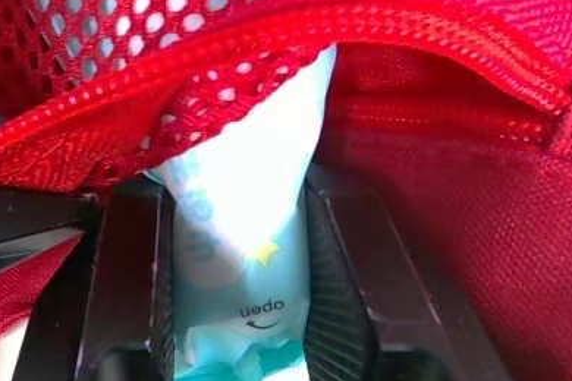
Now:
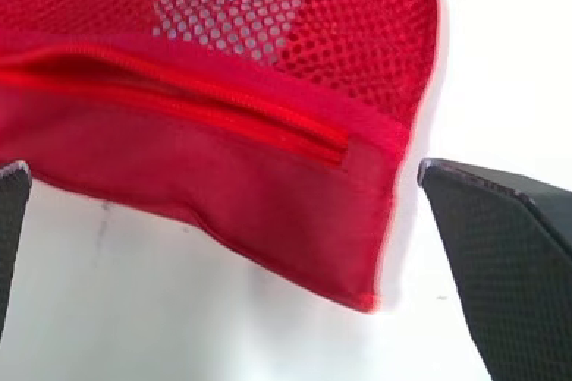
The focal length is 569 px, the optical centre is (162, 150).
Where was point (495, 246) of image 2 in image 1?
on the gripper
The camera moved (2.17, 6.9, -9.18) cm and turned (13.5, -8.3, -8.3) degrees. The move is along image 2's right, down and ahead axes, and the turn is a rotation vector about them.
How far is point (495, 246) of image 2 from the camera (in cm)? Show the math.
Same point in image 1: it moves with the camera, so can't triangulate
Depth ≈ 8.0 cm
